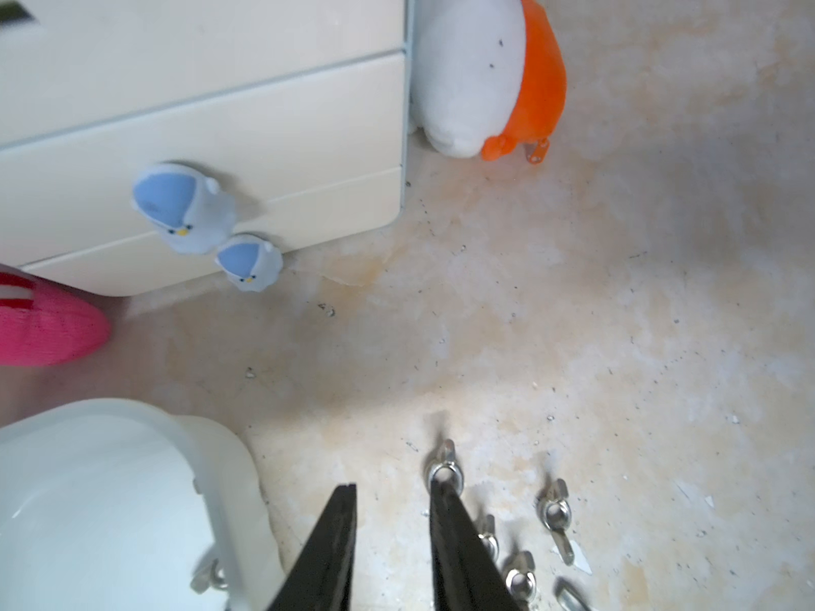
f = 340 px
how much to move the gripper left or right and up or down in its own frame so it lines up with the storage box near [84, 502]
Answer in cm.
To center the storage box near [84, 502] on the tool axis, the gripper moves 16.3 centimeters left and 7.5 centimeters down.
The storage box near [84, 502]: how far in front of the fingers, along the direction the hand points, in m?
I'd say 0.052 meters.
